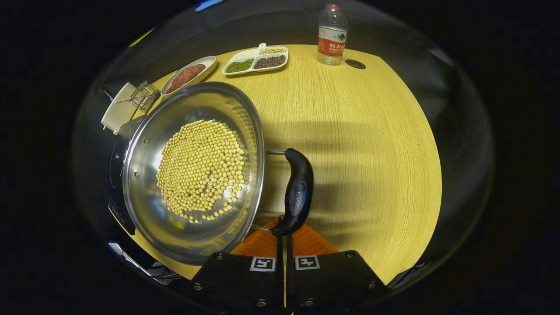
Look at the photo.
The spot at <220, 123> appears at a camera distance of 0.202 m.
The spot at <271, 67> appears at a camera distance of 0.238 m.
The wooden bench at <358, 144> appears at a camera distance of 0.175 m.
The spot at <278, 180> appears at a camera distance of 0.175 m.
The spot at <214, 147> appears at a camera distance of 0.194 m.
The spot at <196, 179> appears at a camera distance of 0.182 m.
